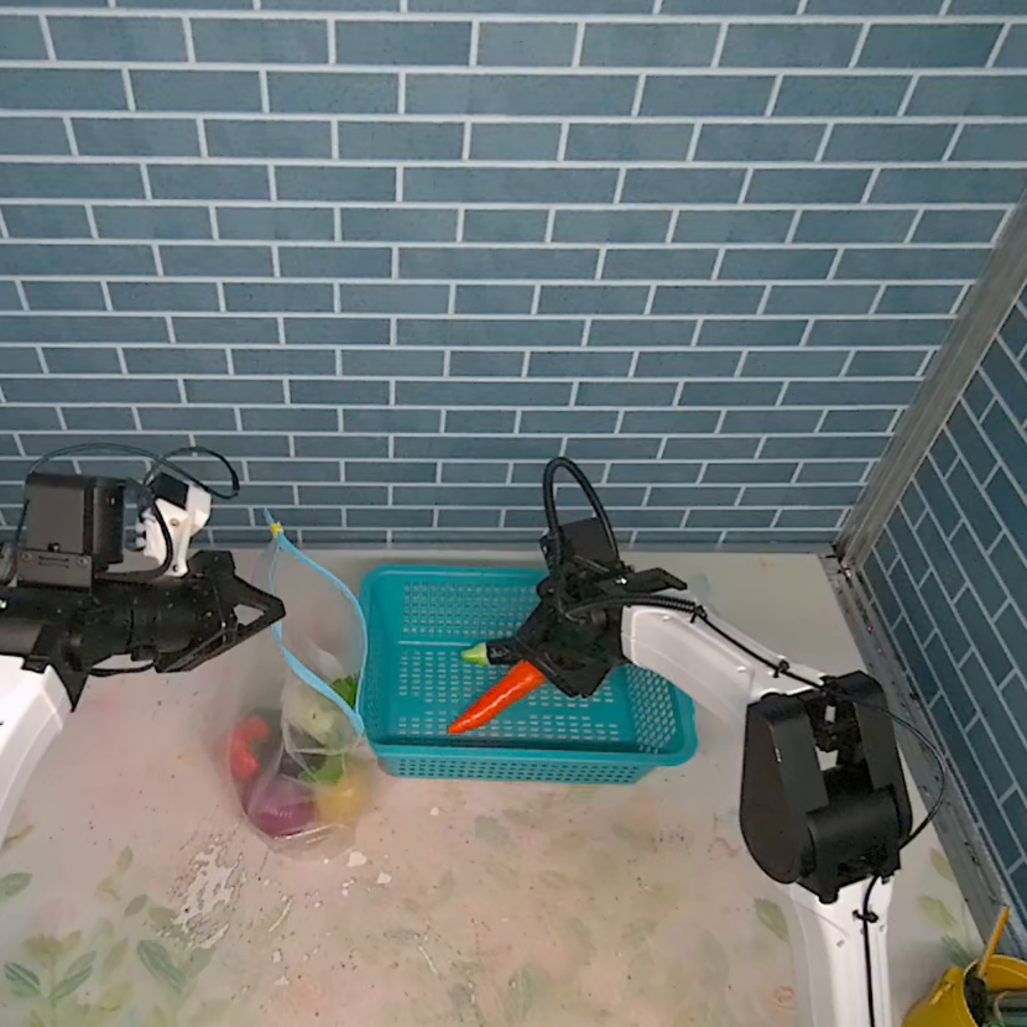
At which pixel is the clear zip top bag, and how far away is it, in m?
(312, 776), 0.838 m
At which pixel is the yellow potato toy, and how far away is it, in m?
(347, 794), 0.912 m
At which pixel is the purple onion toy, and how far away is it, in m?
(280, 806), 0.918 m
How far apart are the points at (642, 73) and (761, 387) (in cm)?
39.8
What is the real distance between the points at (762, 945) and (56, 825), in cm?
73.4
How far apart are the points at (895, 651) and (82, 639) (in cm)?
106.3
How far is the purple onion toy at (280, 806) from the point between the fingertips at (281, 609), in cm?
25.0
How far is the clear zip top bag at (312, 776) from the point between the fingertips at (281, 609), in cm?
17.0
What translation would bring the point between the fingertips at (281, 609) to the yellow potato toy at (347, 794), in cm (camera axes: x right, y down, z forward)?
4.9, 18.2, 14.9
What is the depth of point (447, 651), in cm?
112.1
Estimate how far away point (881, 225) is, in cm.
92.6
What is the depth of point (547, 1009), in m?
0.857
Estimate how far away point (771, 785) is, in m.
0.587
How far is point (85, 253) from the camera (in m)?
0.947
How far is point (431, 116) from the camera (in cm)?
84.4
